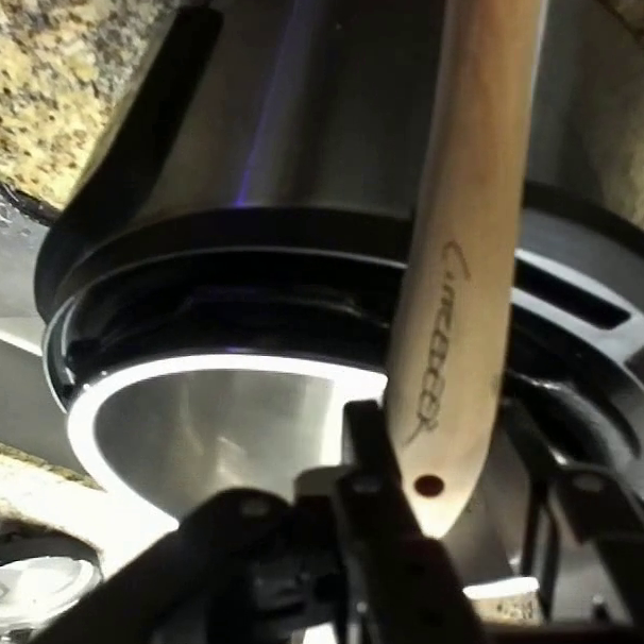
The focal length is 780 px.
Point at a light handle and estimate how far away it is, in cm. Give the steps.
Position in the image: (463, 264)
Endpoints: (410, 257), (513, 269)
Apparent size = √((513 − 410)² + (269 − 257)²) = 104 px
Real size ≈ 2.0 cm
Depth = focal length × real size ÷ apparent size = 780 × 2.0 ÷ 104 = 15.0 cm
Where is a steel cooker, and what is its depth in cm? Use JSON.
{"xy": [336, 147], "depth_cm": 23.1}
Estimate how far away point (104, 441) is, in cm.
30.1
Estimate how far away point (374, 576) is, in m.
0.097
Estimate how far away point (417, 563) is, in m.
0.099
